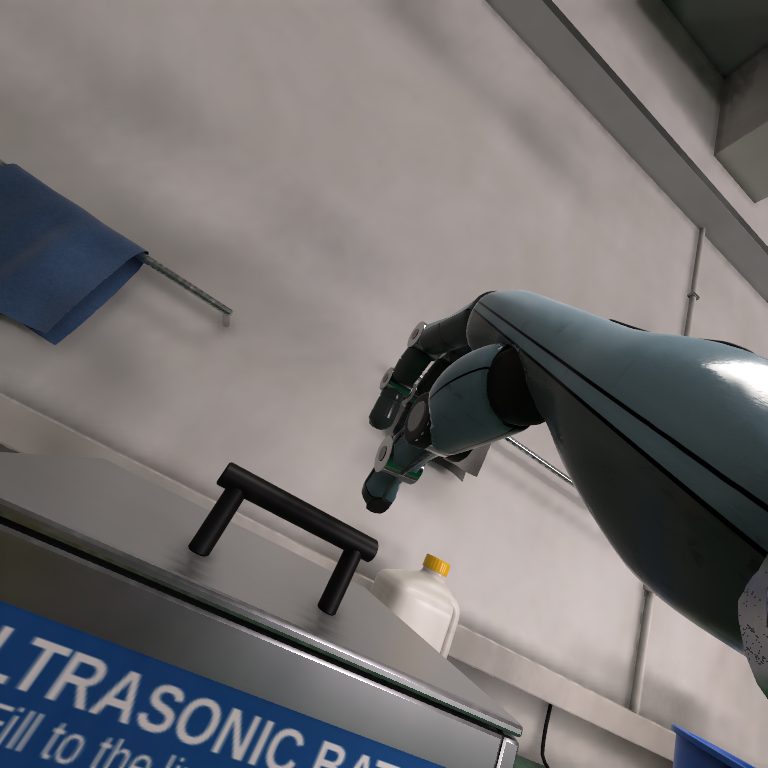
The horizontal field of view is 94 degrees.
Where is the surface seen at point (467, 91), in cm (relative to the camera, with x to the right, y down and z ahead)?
(28.4, -99.3, 120.6)

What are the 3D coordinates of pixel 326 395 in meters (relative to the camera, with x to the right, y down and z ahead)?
(-0.128, 0.026, 0.788)

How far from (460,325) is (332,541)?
0.146 metres

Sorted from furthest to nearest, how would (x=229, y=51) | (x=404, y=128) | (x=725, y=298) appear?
(x=725, y=298), (x=404, y=128), (x=229, y=51)

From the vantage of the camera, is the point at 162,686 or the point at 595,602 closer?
the point at 162,686

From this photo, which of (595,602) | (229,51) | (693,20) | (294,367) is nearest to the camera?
(294,367)

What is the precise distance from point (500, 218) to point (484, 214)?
6.4cm

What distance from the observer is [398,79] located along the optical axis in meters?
1.085

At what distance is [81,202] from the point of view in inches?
26.55

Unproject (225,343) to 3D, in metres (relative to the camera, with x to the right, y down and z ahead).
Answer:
(-0.324, -0.083, 0.726)

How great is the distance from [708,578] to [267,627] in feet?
0.520

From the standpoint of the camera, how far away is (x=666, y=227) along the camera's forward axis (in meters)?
1.564

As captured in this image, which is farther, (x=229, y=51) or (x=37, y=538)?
(x=229, y=51)

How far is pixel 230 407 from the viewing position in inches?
27.74

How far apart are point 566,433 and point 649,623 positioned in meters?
1.350

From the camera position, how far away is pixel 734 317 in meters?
1.645

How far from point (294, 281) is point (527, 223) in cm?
83.8

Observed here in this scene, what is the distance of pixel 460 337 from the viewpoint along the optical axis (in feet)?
0.546

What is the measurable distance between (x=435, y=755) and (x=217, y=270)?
80.8 cm

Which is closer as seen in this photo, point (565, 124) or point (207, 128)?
point (207, 128)

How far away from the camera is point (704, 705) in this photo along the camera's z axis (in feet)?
3.460

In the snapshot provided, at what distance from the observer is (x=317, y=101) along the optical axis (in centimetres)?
94.5

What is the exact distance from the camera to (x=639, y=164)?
1.576m
